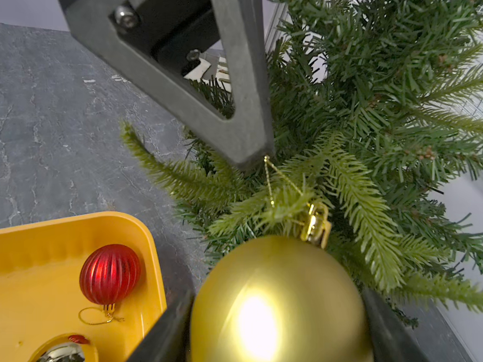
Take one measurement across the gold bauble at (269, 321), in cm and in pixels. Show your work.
Actual size ~ 4.7 cm
Endpoints: (191, 321), (367, 321)
Size in the image = 367 - 191 = 176 px
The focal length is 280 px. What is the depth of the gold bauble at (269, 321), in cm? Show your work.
Distance = focal length * actual size / size in the image = 280 * 4.7 / 176 = 7.5 cm
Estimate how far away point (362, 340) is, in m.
0.072
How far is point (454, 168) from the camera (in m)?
0.173
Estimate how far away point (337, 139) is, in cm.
18.6
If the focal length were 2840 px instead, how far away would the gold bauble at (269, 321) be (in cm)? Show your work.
Distance = focal length * actual size / size in the image = 2840 * 4.7 / 176 = 75.8 cm
